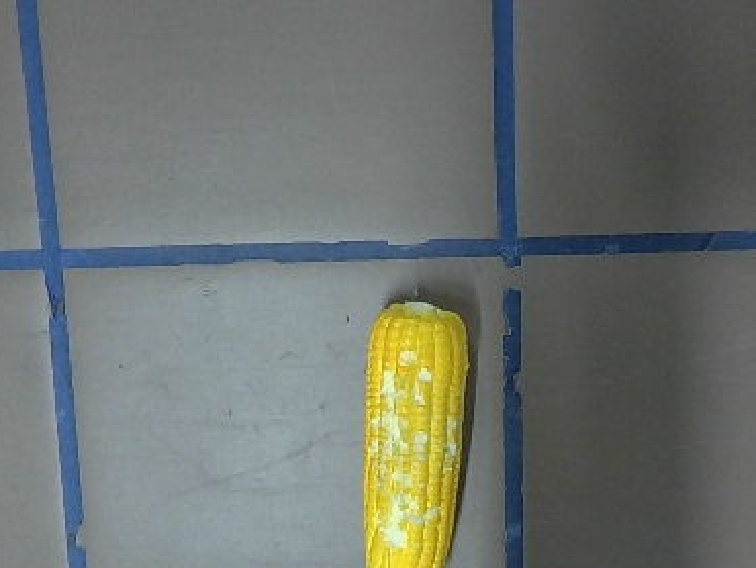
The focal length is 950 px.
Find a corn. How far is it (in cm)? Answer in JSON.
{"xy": [419, 340], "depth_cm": 44.9}
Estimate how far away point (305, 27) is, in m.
0.47
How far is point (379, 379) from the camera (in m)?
0.45
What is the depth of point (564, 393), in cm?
49.3
